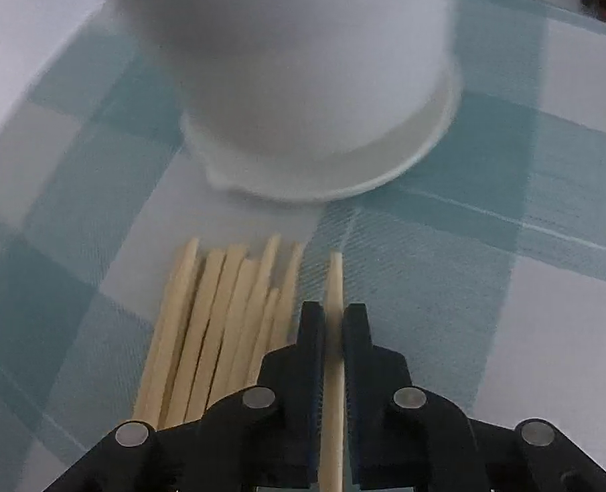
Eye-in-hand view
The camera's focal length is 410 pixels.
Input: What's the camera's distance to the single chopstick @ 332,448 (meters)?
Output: 0.117
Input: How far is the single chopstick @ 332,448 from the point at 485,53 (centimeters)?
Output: 18.4
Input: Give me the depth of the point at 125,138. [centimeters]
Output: 19.2
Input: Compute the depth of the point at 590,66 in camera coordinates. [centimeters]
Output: 15.7
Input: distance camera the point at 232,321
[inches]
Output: 5.6
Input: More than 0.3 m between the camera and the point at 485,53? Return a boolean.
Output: False
